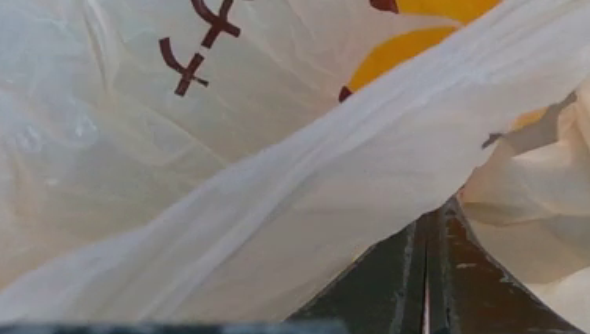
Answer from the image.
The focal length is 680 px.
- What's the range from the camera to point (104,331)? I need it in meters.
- 0.037 m
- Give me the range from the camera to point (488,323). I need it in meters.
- 0.079 m
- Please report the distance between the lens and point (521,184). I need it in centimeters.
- 20.6 cm
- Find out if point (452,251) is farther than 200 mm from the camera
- No
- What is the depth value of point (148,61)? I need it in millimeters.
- 221 mm
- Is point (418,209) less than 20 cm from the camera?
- Yes
